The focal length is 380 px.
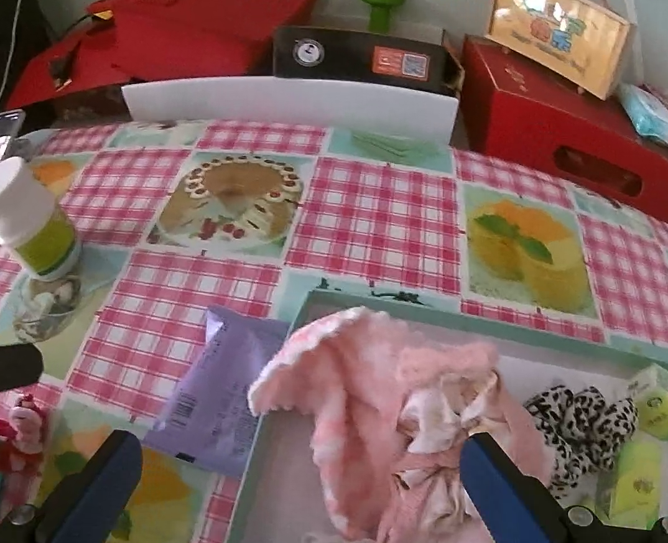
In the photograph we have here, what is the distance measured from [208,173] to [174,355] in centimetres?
17.5

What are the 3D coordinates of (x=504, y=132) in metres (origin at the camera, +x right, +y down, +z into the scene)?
(0.198, -0.165, 0.394)

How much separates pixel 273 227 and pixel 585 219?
0.29 meters

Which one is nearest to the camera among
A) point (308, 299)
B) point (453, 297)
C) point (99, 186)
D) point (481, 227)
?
point (308, 299)

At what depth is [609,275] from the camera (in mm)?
269

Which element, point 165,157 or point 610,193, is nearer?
point 165,157

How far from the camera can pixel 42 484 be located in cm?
16.0

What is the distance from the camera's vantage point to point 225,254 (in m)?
0.27

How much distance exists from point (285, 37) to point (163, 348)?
326 mm

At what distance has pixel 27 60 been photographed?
46.4 centimetres

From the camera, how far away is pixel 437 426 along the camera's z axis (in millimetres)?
140

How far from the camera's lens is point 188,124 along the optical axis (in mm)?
372

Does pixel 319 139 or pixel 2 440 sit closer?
pixel 2 440

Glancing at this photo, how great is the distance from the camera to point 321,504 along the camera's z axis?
168 mm

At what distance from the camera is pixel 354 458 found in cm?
15.1

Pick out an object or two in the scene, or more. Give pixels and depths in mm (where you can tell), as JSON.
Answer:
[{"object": "leopard-print scrunchie", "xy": [576, 417], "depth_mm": 170}, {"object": "white board", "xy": [290, 101], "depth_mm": 390}, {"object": "doll", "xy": [20, 431], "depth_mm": 155}, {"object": "purple packet", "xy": [222, 392], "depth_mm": 190}, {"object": "teal-rimmed tray", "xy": [413, 312]}, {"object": "pink fluffy cloth", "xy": [371, 399], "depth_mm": 167}]

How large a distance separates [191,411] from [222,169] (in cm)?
22.1

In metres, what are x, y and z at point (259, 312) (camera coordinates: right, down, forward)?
(-0.047, 0.026, 0.241)
